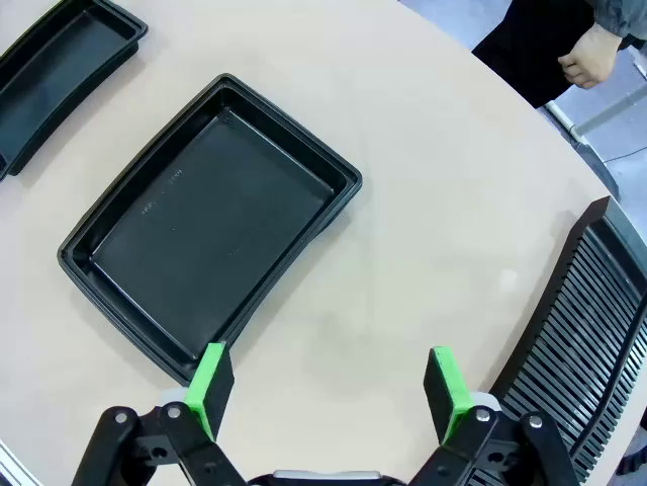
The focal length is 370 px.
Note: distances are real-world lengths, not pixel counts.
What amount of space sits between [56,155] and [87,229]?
100 millimetres

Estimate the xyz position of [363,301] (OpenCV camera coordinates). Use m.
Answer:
(0.030, 0.036, 0.269)

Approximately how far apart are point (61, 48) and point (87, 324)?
284 mm

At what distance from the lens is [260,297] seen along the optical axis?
0.23 meters

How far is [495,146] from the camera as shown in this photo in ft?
1.02

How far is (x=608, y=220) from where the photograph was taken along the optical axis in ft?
0.89

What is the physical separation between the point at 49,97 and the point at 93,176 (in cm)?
11.3

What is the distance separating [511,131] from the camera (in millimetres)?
318

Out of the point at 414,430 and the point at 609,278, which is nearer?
the point at 414,430

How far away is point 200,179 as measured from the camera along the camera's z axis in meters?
0.26

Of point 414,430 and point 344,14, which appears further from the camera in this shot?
point 344,14

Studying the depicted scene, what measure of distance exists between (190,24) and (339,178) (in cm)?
21.8

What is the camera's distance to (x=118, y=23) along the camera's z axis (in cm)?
25.5

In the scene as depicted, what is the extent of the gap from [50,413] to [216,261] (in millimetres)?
197

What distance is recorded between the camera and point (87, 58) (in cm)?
26.3

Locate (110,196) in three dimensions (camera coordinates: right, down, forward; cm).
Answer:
(-15.1, -3.9, 22.4)

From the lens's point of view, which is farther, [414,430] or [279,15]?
[279,15]

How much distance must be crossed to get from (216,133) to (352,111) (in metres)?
0.12

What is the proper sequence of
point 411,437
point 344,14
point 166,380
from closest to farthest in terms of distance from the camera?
point 166,380, point 411,437, point 344,14

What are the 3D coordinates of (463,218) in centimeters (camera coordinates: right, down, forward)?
(12.0, -3.0, 29.3)

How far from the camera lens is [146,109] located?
266 millimetres

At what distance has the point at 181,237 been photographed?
0.25 m

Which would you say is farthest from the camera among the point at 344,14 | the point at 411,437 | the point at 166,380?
the point at 344,14
